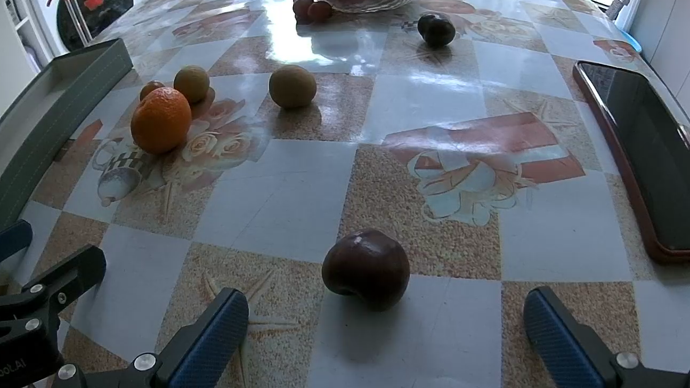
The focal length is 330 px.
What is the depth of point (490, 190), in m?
0.144
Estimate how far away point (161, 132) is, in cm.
14.7
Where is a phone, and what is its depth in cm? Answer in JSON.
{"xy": [659, 159], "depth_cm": 14.1}
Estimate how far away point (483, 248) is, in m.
0.127
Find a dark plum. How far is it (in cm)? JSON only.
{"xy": [366, 269], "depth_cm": 10.0}
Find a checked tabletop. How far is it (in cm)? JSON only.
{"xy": [436, 373], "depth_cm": 9.9}
